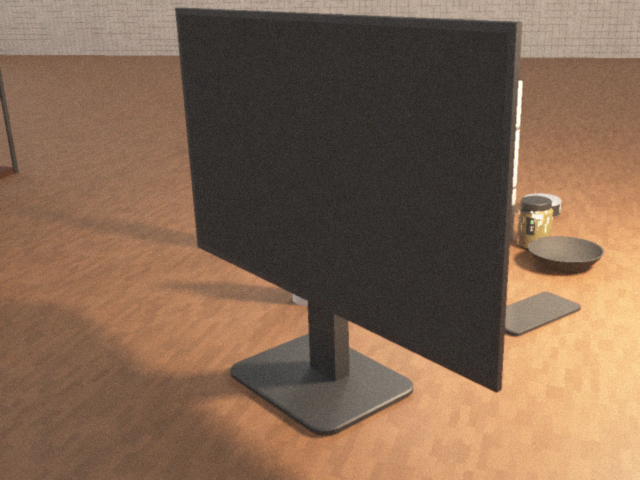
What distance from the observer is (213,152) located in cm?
109.9

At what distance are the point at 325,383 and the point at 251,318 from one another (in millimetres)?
255

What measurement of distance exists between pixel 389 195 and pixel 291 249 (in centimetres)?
21.7

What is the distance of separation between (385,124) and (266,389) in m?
0.402

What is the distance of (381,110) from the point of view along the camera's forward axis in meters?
0.807

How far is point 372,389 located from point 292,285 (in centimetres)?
17.4

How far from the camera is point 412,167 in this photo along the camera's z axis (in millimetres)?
792

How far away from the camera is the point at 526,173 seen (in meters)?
1.993

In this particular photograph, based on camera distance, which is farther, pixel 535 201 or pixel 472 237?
pixel 535 201

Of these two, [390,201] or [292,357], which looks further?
[292,357]

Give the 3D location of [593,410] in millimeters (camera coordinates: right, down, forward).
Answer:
(343, 214, 950)

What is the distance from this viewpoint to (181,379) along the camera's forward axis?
1055 millimetres

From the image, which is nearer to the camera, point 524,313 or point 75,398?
point 75,398

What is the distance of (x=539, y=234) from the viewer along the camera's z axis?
4.762ft

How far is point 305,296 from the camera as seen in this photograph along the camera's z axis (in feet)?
3.301

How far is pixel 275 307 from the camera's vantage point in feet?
4.154

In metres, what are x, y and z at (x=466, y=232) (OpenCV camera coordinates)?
(0.146, -0.007, 0.755)

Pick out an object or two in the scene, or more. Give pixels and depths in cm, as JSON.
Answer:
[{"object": "monitor", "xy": [357, 190], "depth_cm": 87.0}, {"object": "phone", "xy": [537, 312], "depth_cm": 119.7}]
